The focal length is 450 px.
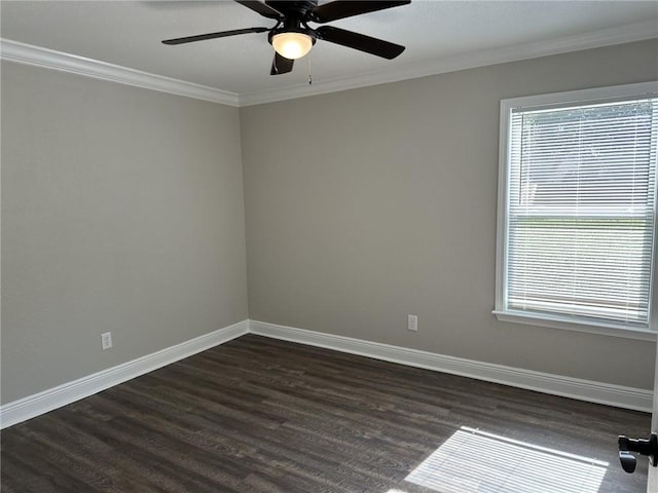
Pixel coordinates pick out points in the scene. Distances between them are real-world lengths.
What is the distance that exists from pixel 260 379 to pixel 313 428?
89 centimetres

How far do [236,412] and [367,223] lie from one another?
6.15ft

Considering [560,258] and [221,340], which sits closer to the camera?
[560,258]

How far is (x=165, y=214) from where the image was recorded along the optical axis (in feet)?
13.0

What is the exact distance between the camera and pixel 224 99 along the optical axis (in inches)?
174

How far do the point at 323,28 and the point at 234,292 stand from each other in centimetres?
316

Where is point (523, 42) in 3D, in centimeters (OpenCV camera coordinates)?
(131, -137, 302)

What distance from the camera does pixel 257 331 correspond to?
4.82 m

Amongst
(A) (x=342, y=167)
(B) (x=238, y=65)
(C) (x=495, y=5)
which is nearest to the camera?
(C) (x=495, y=5)

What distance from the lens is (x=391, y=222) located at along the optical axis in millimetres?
3836

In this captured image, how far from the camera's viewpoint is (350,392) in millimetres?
3377

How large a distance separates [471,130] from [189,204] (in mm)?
2541

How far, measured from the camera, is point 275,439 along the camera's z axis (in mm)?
2777

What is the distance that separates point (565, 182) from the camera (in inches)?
121

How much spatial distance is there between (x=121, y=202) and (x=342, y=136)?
1933 millimetres

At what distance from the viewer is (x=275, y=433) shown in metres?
2.84

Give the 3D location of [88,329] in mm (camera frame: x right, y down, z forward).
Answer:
(-1822, 628, 3416)

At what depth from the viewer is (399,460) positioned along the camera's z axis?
8.25 feet

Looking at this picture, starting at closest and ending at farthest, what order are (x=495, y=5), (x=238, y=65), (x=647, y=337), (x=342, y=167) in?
1. (x=495, y=5)
2. (x=647, y=337)
3. (x=238, y=65)
4. (x=342, y=167)

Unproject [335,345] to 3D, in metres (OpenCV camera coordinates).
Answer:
(0.06, 0.94, 4.29)

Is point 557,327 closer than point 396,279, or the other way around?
point 557,327

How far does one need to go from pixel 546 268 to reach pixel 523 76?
1365mm

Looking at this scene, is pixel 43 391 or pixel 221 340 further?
pixel 221 340
